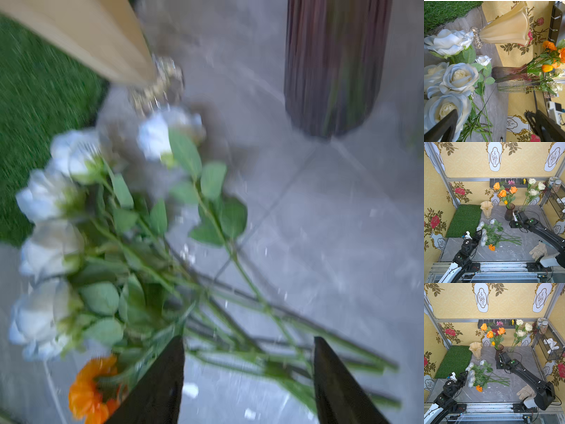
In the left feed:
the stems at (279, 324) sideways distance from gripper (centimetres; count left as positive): -4.0
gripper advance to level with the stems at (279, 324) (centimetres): 12.9
